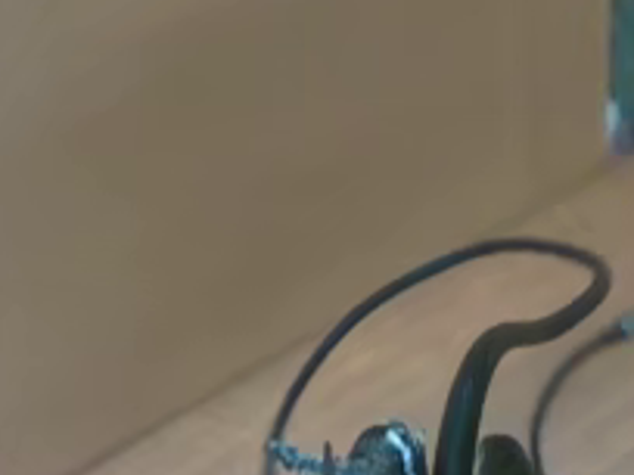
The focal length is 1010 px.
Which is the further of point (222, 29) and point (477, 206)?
point (477, 206)

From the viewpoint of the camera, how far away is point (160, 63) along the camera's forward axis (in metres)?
0.457

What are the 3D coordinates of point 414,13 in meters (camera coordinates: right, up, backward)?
(0.050, 0.112, -0.499)

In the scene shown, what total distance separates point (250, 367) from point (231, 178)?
0.168 m

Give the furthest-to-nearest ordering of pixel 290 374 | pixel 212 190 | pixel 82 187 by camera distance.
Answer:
pixel 290 374 > pixel 212 190 > pixel 82 187

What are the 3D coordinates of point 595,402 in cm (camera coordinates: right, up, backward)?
(16.5, -9.7, -59.4)

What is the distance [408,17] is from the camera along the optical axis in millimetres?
498

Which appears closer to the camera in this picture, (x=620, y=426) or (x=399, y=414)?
(x=620, y=426)

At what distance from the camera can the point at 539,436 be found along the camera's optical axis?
592 millimetres

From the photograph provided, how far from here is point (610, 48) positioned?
0.593 meters

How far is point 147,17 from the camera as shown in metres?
0.437

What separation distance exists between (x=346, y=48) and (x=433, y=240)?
189mm

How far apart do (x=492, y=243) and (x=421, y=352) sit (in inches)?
3.48

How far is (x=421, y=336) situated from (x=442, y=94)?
169 millimetres

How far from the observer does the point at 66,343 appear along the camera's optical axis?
1.847ft

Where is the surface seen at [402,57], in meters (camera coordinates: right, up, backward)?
(0.045, 0.093, -0.516)

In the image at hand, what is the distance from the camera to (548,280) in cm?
64.7

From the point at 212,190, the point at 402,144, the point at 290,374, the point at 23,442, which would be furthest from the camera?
the point at 290,374

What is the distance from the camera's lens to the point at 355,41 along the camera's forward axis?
0.496 metres

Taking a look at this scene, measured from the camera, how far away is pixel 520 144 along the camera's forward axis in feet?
2.022

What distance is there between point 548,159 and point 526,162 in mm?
20

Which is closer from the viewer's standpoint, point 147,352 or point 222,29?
point 222,29
